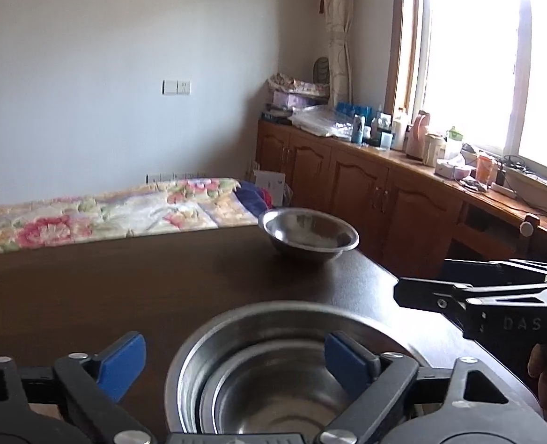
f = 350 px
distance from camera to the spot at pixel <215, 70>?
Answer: Roughly 207.4 cm from the viewpoint.
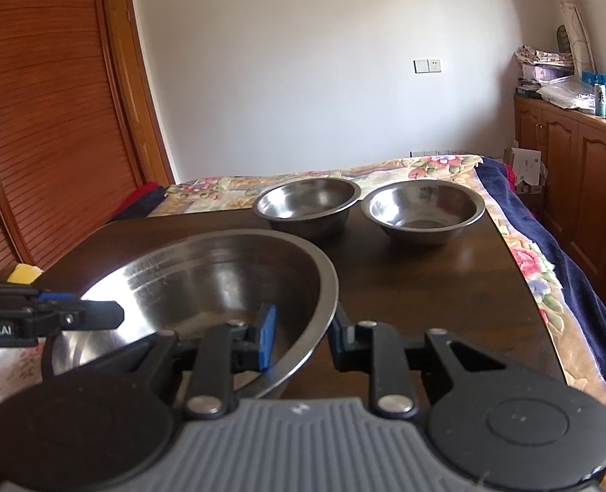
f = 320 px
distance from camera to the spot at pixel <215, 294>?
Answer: Roughly 19.7 cm from the viewpoint.
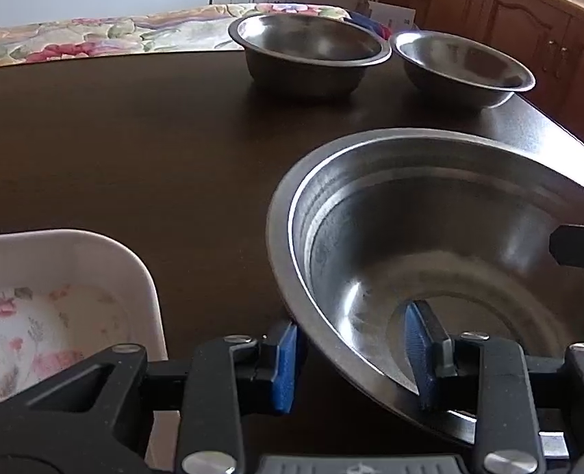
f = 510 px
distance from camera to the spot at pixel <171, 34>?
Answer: Roughly 119.8 cm from the viewpoint.
